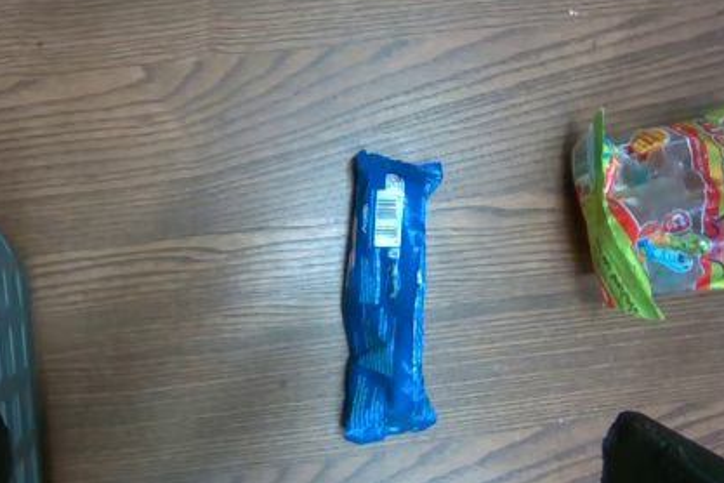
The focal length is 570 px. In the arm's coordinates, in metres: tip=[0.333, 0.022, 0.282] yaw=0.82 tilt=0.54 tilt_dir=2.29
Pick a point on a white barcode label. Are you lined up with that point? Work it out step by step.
White barcode label: at (388, 197)
Going straight down, the gripper lands at: (271, 327)
Error right in the image ≈ 0.074 m
Error up in the image ≈ 0.087 m
Image right, in the arm's axes = (cos(yaw), sin(yaw)) = (cos(0.82), sin(0.82)) = (0.682, 0.731)
Image up, in the arm's axes = (-sin(yaw), cos(yaw)) = (-0.731, 0.682)
Move = error right × image right + error up × image up = 0.074 × (0.682, 0.731) + 0.087 × (-0.731, 0.682) = (-0.013, 0.113) m
Target = tip + move = (0.333, 0.022) + (-0.013, 0.113) = (0.320, 0.135) m
Distance to move = √((-0.013)² + 0.113²) = 0.114 m
Lined up (within 0.02 m)? 0.114 ≥ 0.02, so no
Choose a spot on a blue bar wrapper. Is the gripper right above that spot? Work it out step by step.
Blue bar wrapper: at (388, 407)
Going straight down, the gripper lands at: (271, 327)
Error right in the image ≈ 0.076 m
Error up in the image ≈ -0.049 m
Image right, in the arm's axes = (cos(yaw), sin(yaw)) = (cos(0.82), sin(0.82)) = (0.682, 0.731)
Image up, in the arm's axes = (-sin(yaw), cos(yaw)) = (-0.731, 0.682)
Move = error right × image right + error up × image up = 0.076 × (0.682, 0.731) + (-0.049) × (-0.731, 0.682) = (0.088, 0.022) m
Target = tip + move = (0.333, 0.022) + (0.088, 0.022) = (0.421, 0.044) m
Distance to move = √(0.088² + 0.022²) = 0.091 m
Lined up (within 0.02 m)? 0.091 ≥ 0.02, so no
